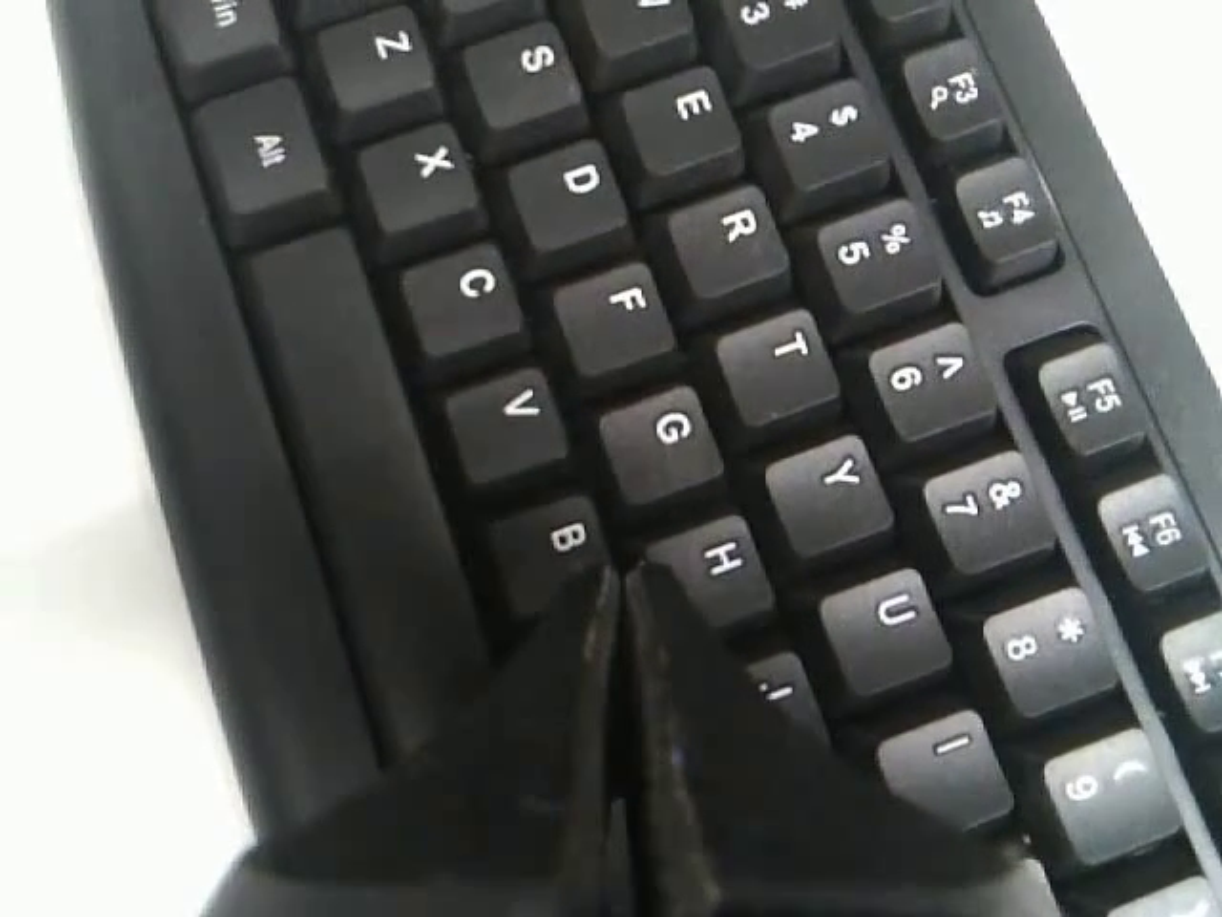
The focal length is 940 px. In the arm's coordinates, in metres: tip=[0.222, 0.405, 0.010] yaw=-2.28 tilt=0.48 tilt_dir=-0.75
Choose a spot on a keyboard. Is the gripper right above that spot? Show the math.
Keyboard: at (774, 300)
Where the gripper would land: (620, 680)
Error right in the image ≈ 0.021 m
Error up in the image ≈ 0.052 m
Image right, in the arm's axes = (cos(yaw), sin(yaw)) = (cos(-2.28), sin(-2.28)) = (-0.651, -0.759)
Image up, in the arm's axes = (-sin(yaw), cos(yaw)) = (0.759, -0.651)
Move = error right · image right + error up · image up = 0.021 · (-0.651, -0.759) + 0.052 · (0.759, -0.651) = (0.026, -0.050) m
New position = tip + move = (0.222, 0.405) + (0.026, -0.050) = (0.248, 0.355) m
Length of the move = √(0.026² + (-0.050)²) = 0.056 m
Lined up (within 0.02 m)? 0.056 ≥ 0.02, so no
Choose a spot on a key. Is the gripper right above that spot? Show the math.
Key: at (264, 170)
Where the gripper would land: (620, 680)
Error right in the image ≈ -0.051 m
Error up in the image ≈ 0.071 m
Image right, in the arm's axes = (cos(yaw), sin(yaw)) = (cos(-2.28), sin(-2.28)) = (-0.651, -0.759)
Image up, in the arm's axes = (-sin(yaw), cos(yaw)) = (0.759, -0.651)
Move = error right · image right + error up · image up = -0.051 · (-0.651, -0.759) + 0.071 · (0.759, -0.651) = (0.087, -0.008) m
New position = tip + move = (0.222, 0.405) + (0.087, -0.008) = (0.309, 0.397) m
Length of the move = √(0.087² + (-0.008)²) = 0.087 m
Lined up (within 0.02 m)? 0.087 ≥ 0.02, so no
